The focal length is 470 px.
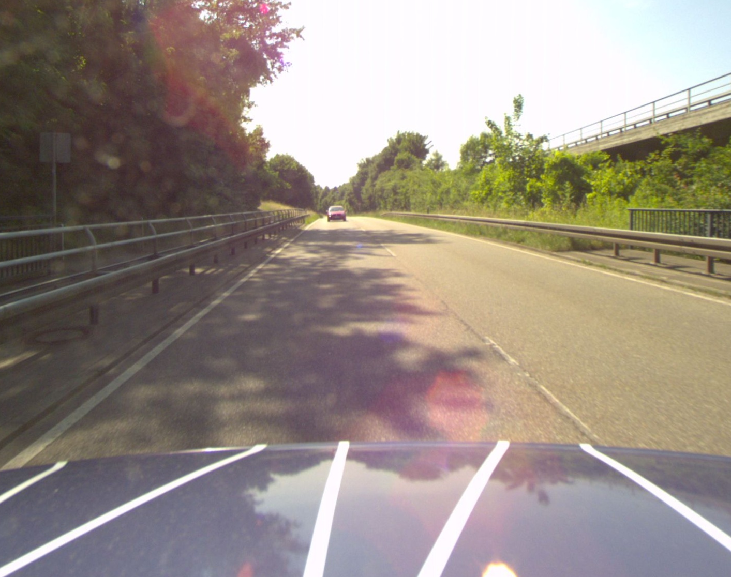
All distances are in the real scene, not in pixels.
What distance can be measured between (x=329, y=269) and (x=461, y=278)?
3516 millimetres

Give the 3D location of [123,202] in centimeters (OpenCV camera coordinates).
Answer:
(-857, -300, 1597)

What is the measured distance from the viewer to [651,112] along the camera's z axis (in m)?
23.9

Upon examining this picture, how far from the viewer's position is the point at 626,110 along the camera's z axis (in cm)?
2432

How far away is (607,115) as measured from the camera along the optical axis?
25936 mm

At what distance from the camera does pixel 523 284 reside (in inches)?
349

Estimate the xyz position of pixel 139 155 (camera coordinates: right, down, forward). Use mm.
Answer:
(-8123, -4719, 15982)

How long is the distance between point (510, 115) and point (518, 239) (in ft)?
47.2

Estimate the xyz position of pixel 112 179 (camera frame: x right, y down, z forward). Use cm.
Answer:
(-981, -416, 1730)

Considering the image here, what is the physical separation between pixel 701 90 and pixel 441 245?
44.4 ft

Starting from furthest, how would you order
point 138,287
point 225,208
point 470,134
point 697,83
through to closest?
point 470,134
point 225,208
point 697,83
point 138,287

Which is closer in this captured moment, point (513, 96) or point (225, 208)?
point (513, 96)

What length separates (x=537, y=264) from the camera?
1110 cm

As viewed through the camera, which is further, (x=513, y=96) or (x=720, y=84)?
(x=513, y=96)

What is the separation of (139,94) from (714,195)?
16.2 meters

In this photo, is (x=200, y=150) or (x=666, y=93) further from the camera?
(x=666, y=93)

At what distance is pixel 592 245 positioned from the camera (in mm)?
12178

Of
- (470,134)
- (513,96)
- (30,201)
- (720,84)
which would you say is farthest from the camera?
(470,134)

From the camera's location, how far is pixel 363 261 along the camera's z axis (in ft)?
41.3

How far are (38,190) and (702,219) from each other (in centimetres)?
1838

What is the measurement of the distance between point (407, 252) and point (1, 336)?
38.3ft

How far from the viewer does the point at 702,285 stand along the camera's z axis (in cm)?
782

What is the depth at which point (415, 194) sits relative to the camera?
47.3 metres
